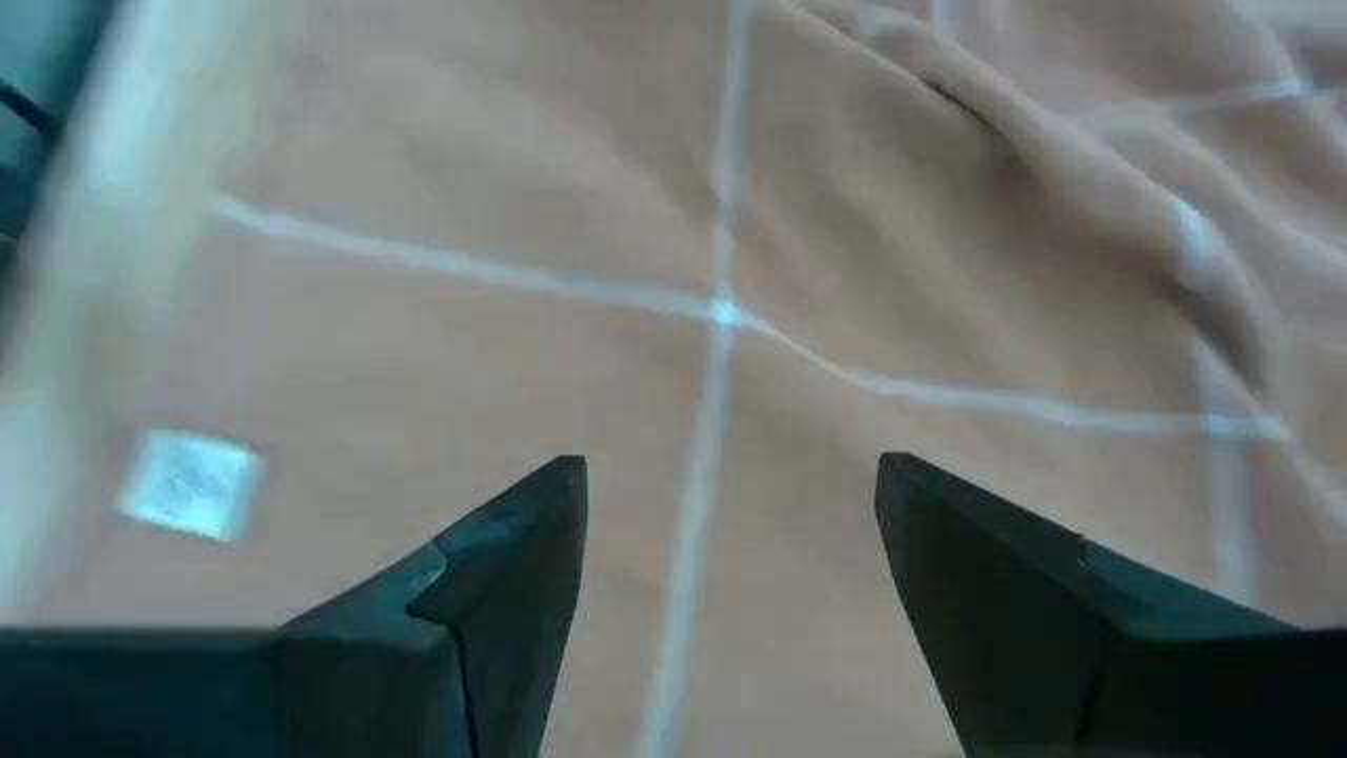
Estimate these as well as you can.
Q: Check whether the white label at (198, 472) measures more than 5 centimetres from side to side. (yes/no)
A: no
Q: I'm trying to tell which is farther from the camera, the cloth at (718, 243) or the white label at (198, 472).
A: the cloth
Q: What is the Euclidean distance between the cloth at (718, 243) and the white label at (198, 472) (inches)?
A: about 6.8 inches
